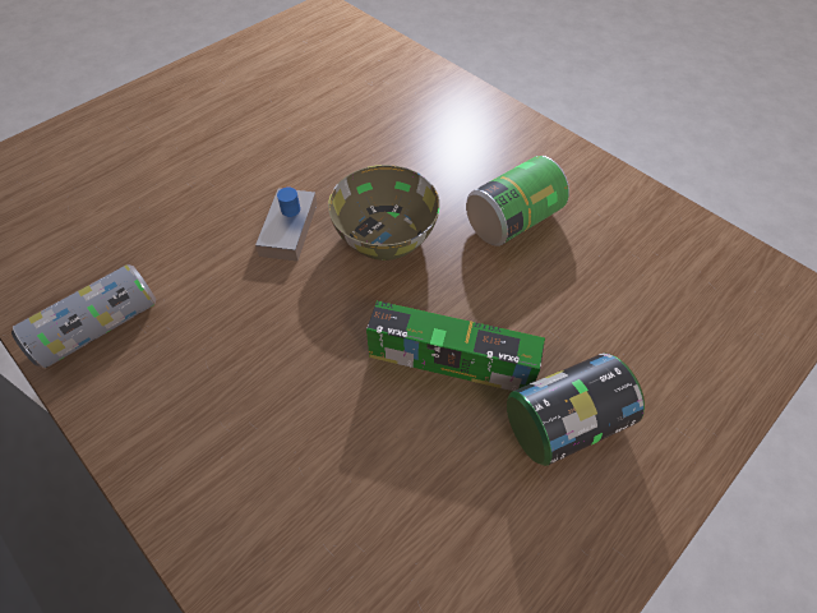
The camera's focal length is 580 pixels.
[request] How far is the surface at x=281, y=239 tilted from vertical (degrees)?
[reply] 90
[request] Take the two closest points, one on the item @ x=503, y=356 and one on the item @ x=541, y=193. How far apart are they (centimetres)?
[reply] 14.0
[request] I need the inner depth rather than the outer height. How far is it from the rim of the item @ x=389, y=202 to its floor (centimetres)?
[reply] 5.6
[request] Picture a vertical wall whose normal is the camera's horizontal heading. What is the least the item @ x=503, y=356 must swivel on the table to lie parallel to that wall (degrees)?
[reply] 15
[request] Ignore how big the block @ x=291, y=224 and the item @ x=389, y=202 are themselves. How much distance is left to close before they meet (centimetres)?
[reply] 4.1
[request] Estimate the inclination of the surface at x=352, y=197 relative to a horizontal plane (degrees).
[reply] 65
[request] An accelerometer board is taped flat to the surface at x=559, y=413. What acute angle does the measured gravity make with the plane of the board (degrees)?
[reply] 76
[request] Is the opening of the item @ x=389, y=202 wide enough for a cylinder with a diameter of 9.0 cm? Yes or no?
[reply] yes
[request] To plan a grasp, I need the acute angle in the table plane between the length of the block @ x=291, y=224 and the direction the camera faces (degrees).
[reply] 8
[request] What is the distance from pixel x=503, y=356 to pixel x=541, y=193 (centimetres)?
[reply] 22.8
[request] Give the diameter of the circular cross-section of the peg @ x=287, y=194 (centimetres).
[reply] 2.5
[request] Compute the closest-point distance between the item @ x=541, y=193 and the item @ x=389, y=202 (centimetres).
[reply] 3.7
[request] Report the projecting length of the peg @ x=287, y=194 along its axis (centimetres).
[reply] 2.7
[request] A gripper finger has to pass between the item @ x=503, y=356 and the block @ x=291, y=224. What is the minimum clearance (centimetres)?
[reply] 14.2
